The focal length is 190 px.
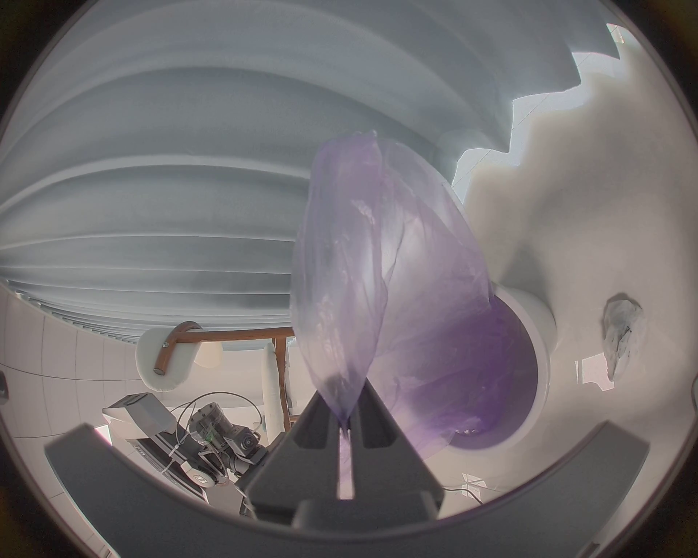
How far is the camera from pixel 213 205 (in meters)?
0.31

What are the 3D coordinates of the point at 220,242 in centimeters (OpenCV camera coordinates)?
(-33.2, -9.7, 42.5)

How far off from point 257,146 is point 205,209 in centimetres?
18.1

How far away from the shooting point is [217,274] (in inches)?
22.26

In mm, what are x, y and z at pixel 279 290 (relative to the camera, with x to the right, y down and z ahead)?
(-257, 39, 678)

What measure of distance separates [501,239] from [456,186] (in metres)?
0.18

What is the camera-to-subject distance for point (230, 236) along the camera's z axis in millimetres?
351

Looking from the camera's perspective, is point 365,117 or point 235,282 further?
point 235,282

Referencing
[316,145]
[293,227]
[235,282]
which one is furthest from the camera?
[235,282]

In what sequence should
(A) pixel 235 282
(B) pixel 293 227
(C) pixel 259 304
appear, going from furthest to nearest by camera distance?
(C) pixel 259 304
(A) pixel 235 282
(B) pixel 293 227

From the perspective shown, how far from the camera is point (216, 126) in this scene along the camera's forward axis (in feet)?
0.59

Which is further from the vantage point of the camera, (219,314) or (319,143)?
(219,314)

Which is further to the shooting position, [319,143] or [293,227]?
[293,227]

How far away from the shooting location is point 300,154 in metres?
0.25

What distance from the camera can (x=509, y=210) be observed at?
0.27 m

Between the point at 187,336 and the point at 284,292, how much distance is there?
38.2 centimetres

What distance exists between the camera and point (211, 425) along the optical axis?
18.1cm

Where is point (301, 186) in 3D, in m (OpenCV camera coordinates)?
(-0.098, -0.194, 0.362)

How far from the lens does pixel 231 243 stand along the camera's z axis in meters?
0.44

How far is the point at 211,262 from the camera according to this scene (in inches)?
17.11

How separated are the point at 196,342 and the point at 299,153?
47.1cm

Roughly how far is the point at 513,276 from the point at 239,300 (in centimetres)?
89.2

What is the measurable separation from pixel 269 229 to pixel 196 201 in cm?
16.4
